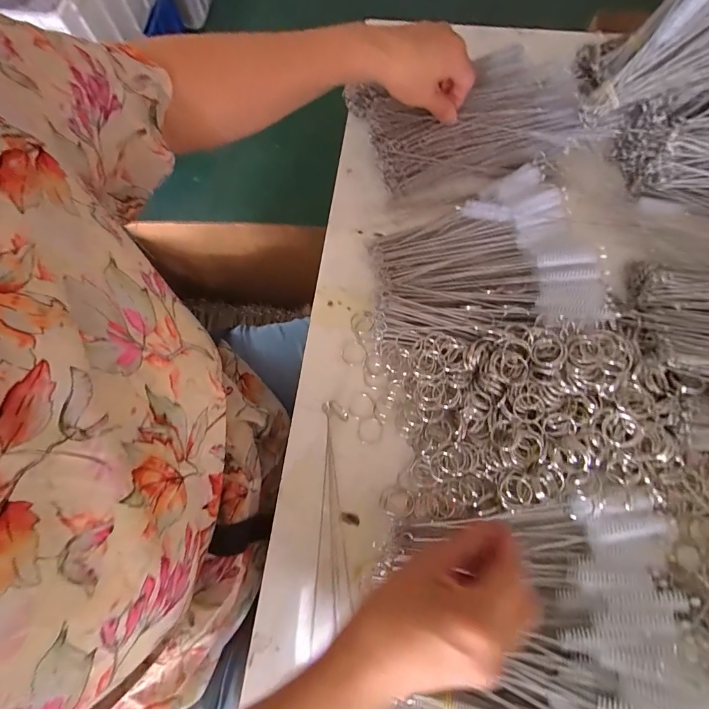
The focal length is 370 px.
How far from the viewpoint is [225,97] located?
336 millimetres

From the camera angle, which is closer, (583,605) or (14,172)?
(14,172)

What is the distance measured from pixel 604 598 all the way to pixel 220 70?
528mm

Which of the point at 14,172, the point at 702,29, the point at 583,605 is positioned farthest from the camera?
the point at 702,29

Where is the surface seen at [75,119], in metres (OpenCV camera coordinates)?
(-0.178, -0.149, 0.235)

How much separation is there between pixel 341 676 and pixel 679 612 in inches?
9.29

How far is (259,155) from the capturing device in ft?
4.440

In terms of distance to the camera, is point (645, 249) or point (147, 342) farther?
point (645, 249)

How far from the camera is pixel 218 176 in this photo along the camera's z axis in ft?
4.422

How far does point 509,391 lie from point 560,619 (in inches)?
6.64

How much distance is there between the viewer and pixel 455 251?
1.239 ft

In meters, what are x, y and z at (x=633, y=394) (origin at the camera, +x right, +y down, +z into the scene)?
(0.225, 0.032, 0.299)

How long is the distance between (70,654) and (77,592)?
0.083 ft

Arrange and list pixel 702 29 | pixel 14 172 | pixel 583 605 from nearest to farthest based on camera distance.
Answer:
pixel 14 172, pixel 583 605, pixel 702 29

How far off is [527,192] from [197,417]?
383 millimetres

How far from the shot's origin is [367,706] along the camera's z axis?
0.204 meters

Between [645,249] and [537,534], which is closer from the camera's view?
[537,534]

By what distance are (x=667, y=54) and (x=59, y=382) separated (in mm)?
539

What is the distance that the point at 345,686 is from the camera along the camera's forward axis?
7.84 inches

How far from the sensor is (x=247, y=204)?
139.6 cm

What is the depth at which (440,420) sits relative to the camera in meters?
0.337

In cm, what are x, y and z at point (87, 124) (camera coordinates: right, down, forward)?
(-17.6, -15.2, 24.4)

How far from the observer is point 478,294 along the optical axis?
13.83 inches
